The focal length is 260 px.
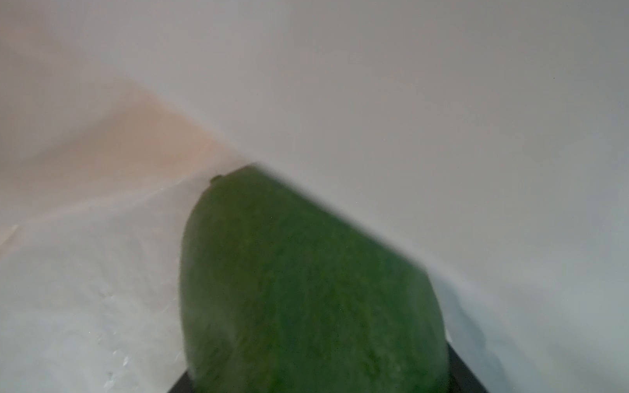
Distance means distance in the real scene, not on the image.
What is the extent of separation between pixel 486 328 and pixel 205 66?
6.41 inches

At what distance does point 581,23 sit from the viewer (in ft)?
0.39

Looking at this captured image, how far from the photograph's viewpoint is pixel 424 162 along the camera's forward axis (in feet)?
0.38

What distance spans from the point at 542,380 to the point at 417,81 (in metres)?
0.14

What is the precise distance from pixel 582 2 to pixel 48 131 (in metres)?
0.25

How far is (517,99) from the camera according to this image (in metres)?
0.12

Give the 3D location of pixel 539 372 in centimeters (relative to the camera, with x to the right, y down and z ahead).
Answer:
(9.8, 7.1, 11.4)

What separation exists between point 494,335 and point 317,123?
0.12 meters

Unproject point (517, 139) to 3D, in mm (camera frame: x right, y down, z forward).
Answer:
(96, -26, 117)

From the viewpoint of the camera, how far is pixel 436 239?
115mm

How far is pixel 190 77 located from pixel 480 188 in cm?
13.7

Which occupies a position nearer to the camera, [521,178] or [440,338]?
[440,338]

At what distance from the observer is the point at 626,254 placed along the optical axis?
116mm

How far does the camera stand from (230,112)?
114 mm

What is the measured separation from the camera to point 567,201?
0.12 m

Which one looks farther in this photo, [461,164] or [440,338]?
[461,164]

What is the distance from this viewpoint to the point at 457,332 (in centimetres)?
11.4

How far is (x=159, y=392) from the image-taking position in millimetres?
110

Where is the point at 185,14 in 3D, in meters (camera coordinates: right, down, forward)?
(-0.057, -0.075, 0.114)

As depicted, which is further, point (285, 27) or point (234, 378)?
point (285, 27)

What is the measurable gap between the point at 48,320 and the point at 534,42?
23.9cm
